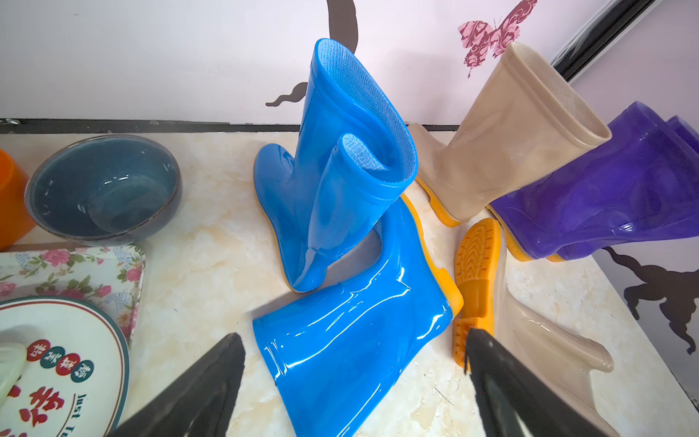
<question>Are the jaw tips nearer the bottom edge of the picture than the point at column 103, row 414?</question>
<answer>No.</answer>
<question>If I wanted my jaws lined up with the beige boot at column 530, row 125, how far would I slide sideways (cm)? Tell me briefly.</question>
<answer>Something like 22.7 cm to the right.</answer>
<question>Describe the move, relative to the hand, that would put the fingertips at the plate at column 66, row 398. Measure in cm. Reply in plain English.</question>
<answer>To get to the plate at column 66, row 398: 28.0 cm to the left, 17.5 cm down and 7.4 cm forward.</answer>
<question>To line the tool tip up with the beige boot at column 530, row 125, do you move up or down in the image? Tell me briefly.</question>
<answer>Needs to go up.</answer>
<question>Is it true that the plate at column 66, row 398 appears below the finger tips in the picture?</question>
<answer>Yes.</answer>
